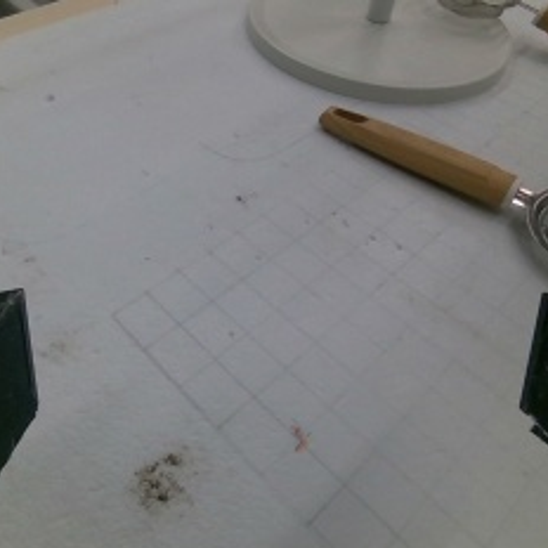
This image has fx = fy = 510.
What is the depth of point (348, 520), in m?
0.182
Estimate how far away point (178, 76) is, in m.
0.361
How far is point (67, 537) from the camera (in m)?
0.174
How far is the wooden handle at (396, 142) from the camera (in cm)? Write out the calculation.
Actual size ≈ 11.5 cm
Endpoints: (326, 110), (507, 193)
Size in pixels = √((507 − 326)² + (193 − 110)²) = 199 px
Distance = focal length × actual size ÷ size in pixels = 510 × 11.5 ÷ 199 = 29.5 cm
